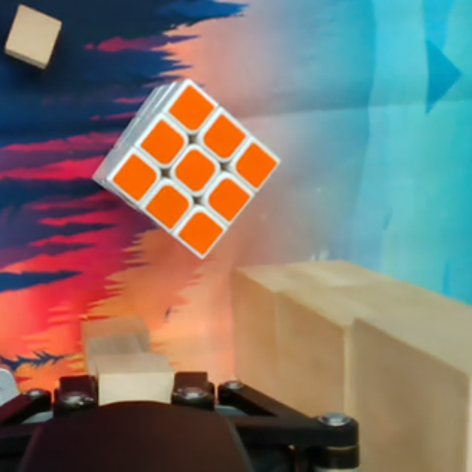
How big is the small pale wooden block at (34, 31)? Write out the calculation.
Real size ~ 2.2 cm
Opposite edges: (23, 60), (41, 14)
Size in pixels = sqrt((41 - 23)**2 + (60 - 14)**2) = 49 px
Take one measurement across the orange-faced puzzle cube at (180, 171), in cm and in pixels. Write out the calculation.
Real size ~ 5.5 cm
Opposite edges: (147, 215), (228, 111)
Size in pixels = sqrt((228 - 147)**2 + (215 - 111)**2) = 132 px
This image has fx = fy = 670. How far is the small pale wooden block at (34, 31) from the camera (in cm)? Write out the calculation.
Depth = focal length * real size / size in pixels = 670 * 2.2 / 49 = 30.1 cm
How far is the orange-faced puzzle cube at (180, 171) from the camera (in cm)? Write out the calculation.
Depth = focal length * real size / size in pixels = 670 * 5.5 / 132 = 27.9 cm
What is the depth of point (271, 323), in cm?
29.8
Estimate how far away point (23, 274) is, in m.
0.33
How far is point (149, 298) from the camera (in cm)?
34.3
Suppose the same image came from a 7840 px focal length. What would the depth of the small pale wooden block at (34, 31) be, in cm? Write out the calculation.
Depth = focal length * real size / size in pixels = 7840 * 2.2 / 49 = 352.0 cm
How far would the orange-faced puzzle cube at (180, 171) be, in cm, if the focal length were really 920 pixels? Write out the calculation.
Depth = focal length * real size / size in pixels = 920 * 5.5 / 132 = 38.3 cm
